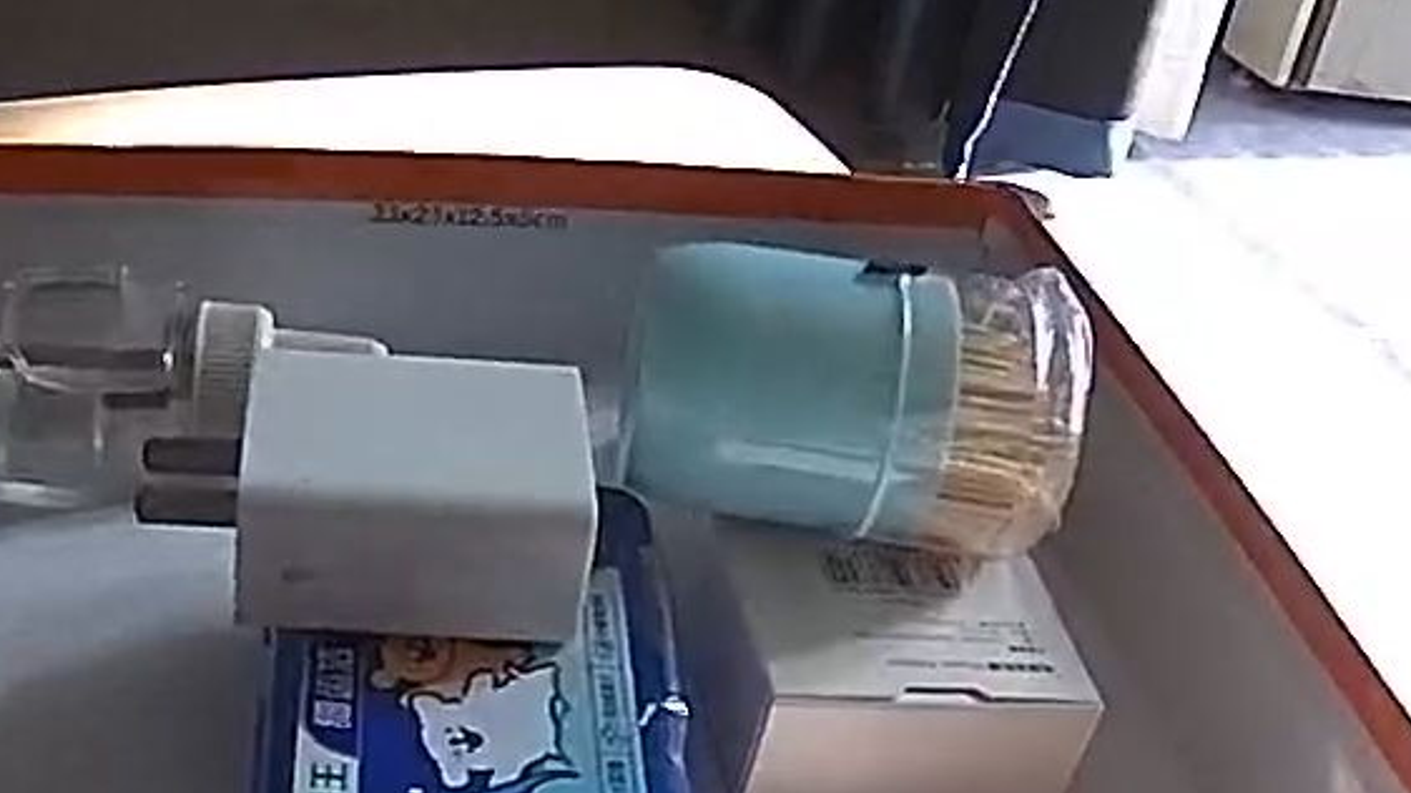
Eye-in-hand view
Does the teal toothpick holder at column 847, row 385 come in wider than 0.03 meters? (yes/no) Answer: Yes
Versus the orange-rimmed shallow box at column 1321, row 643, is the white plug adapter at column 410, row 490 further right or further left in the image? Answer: Left
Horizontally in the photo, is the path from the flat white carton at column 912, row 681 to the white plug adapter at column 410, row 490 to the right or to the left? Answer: Left
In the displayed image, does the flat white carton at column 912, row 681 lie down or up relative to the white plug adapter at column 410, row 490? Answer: Down
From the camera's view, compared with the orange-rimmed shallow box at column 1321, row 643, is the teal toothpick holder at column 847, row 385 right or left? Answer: Left
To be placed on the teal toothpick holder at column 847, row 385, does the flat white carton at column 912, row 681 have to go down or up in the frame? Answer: Up
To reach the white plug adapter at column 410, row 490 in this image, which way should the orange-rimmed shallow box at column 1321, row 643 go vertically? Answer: Up
